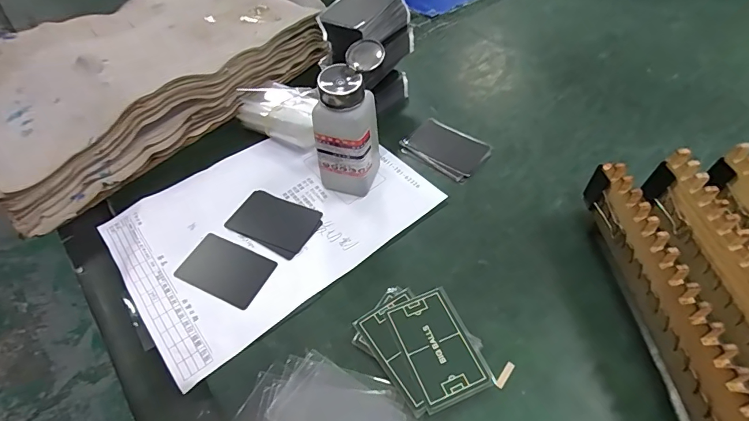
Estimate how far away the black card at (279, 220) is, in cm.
42.8
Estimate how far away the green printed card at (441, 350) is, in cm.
33.3
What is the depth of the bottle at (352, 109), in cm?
40.6
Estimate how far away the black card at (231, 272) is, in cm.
39.3
